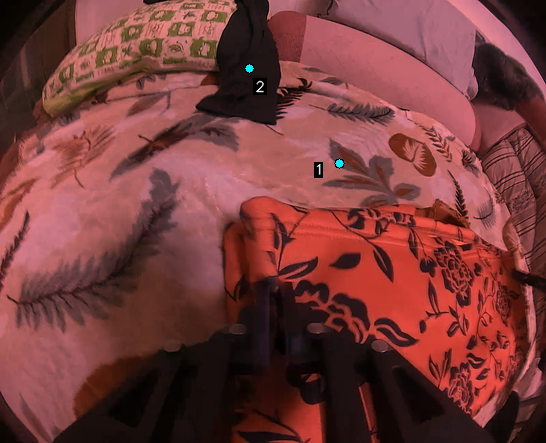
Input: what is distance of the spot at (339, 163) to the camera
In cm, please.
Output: 24.6cm
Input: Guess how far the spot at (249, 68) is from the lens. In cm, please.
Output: 26.2cm
